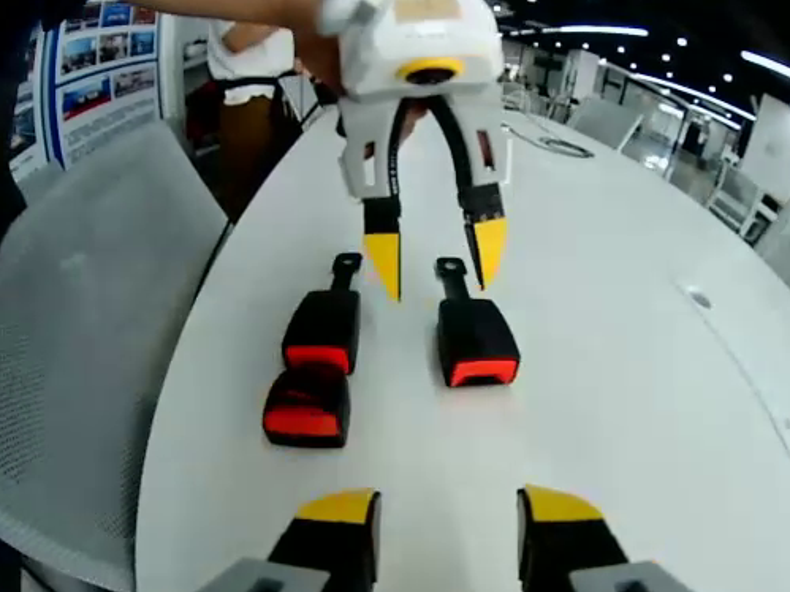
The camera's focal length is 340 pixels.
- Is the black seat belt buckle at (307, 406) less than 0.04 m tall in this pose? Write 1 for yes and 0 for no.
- 1
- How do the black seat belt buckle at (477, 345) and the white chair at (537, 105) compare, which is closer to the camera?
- The black seat belt buckle
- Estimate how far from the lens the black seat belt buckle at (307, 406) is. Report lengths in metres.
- Approx. 0.176 m
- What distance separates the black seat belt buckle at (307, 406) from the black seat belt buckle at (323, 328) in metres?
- Approx. 0.062 m
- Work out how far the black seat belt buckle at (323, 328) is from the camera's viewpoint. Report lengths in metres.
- Approx. 0.218 m
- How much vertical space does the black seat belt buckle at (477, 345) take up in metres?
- Approx. 0.029 m
